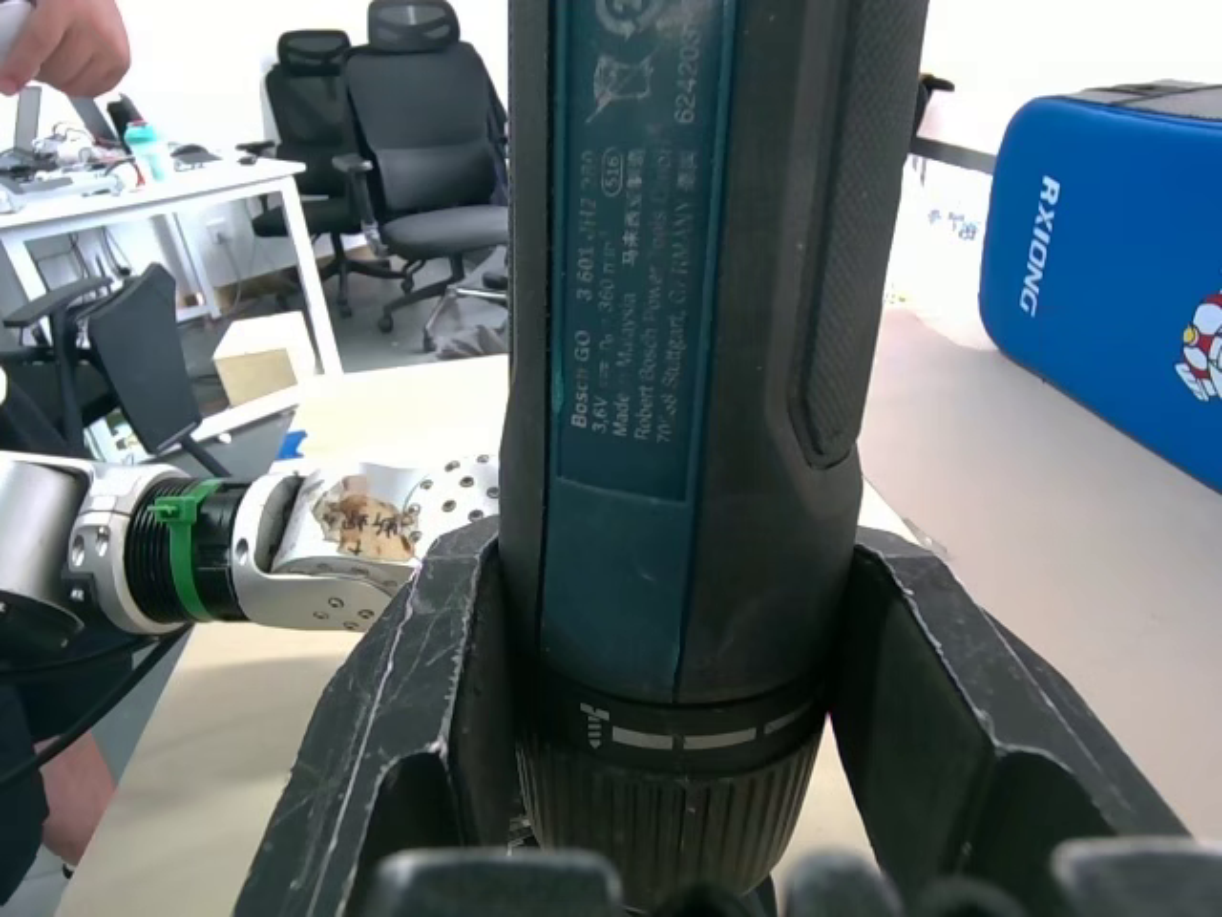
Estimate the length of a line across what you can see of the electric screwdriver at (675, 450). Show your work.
Real size ~ 3.2 cm
Opposite edges: (503, 446), (856, 455)
Size in pixels = sqrt((856 - 503)**2 + (455 - 446)**2) = 353 px
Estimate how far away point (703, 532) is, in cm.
6.5
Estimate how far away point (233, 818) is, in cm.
30.5
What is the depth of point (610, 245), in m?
0.060
